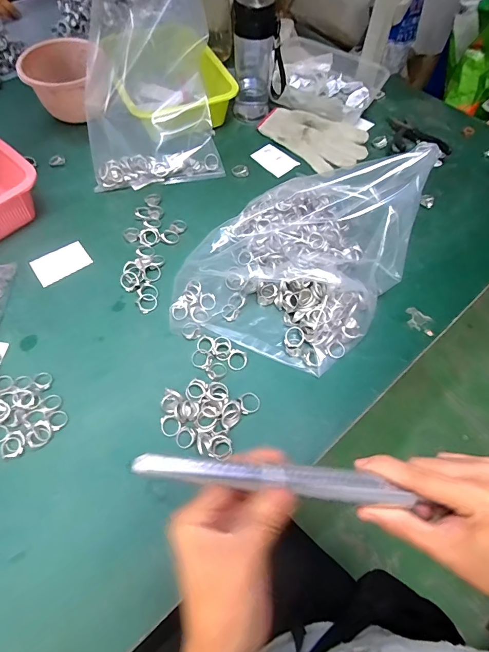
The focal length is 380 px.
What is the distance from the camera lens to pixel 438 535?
0.239m

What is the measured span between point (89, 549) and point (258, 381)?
0.248m

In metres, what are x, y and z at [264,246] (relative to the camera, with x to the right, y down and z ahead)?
(0.028, -0.112, 0.535)

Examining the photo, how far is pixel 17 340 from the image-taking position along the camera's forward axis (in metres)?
0.491

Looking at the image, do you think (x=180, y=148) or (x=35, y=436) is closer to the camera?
(x=35, y=436)

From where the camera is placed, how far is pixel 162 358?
0.479 m

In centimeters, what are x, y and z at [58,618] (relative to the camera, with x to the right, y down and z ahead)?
(-17.3, 27.2, 35.2)

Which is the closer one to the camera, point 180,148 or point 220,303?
point 220,303

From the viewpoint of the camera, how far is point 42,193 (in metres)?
0.618

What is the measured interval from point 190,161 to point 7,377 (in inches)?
17.04

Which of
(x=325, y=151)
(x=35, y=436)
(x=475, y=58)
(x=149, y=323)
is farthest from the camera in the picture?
(x=475, y=58)

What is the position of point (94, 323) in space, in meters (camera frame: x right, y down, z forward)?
(-0.200, -0.003, 0.504)

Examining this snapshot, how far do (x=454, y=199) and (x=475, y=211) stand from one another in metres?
0.039

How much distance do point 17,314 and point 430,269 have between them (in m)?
0.585

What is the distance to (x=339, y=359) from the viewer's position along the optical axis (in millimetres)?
480

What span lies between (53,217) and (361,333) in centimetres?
49.9

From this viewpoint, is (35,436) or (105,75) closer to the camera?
(35,436)

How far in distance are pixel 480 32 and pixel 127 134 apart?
5.128 ft

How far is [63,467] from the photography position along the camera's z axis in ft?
1.365

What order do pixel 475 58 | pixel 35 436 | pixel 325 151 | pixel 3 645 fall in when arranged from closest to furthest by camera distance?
pixel 3 645 < pixel 35 436 < pixel 325 151 < pixel 475 58

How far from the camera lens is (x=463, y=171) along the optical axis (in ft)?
2.173

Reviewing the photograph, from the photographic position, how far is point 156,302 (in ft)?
1.688

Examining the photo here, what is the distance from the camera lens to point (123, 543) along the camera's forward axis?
38.6 centimetres
